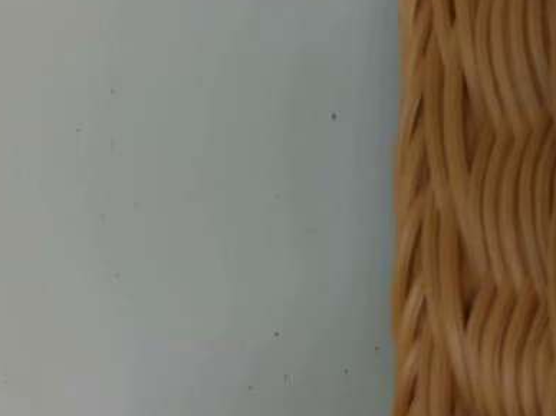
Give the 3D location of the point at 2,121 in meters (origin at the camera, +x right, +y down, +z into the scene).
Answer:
(-0.064, -0.020, 0.204)

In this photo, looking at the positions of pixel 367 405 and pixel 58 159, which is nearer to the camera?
pixel 58 159

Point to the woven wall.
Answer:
[530,221]

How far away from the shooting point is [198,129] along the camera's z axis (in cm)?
23.5

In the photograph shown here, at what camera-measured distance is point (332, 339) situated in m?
0.253

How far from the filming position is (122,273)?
8.61 inches

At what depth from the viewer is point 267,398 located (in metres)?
0.240

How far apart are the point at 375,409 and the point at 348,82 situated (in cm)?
9.6

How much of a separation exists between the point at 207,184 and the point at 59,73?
0.048 meters

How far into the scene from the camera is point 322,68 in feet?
0.834

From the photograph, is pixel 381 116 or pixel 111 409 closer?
pixel 111 409

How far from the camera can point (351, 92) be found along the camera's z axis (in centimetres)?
25.9

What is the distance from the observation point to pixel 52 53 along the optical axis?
213mm

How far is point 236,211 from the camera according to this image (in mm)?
240

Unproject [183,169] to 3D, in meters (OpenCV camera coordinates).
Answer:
(-0.025, -0.010, 0.232)

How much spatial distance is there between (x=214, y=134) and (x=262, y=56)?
0.026 metres
